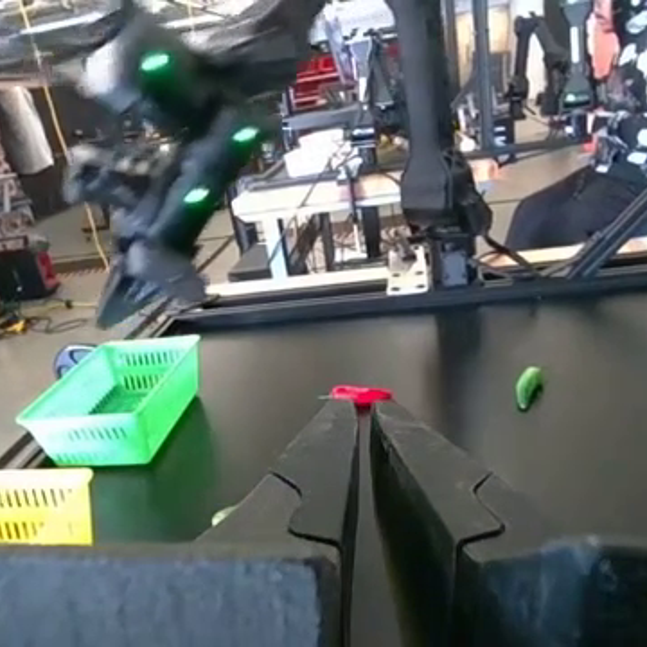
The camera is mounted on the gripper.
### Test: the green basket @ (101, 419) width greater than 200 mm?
no

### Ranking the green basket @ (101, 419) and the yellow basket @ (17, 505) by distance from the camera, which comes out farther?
green basket

